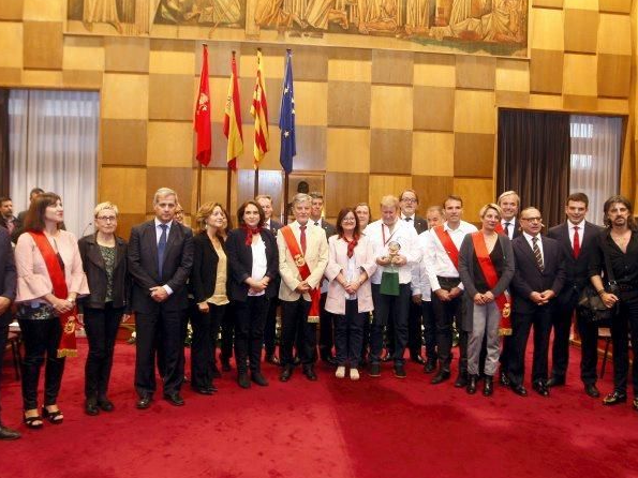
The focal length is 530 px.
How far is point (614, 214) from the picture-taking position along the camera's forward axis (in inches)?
145

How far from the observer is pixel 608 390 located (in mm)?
4101

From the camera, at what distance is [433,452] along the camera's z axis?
9.54ft

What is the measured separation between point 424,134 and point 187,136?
351 cm

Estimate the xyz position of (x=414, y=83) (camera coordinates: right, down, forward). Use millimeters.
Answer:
(1429, -2339, 7834)

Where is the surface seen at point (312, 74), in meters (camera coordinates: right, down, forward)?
(-0.09, -2.42, 7.68)

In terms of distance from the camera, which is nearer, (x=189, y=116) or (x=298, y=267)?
(x=298, y=267)

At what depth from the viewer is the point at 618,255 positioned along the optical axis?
12.1ft

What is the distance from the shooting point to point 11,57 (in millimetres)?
7293

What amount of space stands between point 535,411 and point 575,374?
115 cm

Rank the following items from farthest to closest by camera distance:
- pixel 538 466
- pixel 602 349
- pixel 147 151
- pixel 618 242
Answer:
pixel 147 151 > pixel 602 349 > pixel 618 242 > pixel 538 466

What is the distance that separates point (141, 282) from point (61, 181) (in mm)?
5091

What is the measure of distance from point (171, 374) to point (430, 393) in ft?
6.18

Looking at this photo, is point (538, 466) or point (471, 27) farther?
point (471, 27)

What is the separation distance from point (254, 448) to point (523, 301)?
2.24m

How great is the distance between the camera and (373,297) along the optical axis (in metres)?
4.37

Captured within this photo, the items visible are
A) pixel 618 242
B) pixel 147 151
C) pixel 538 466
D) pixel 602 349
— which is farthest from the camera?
pixel 147 151

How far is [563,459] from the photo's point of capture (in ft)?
9.37

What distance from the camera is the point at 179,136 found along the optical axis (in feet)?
24.9

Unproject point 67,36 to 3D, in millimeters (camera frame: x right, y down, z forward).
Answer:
(-3535, -2837, 7341)

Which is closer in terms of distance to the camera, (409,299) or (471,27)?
(409,299)

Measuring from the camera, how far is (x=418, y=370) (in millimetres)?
4526

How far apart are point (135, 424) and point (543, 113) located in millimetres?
7395
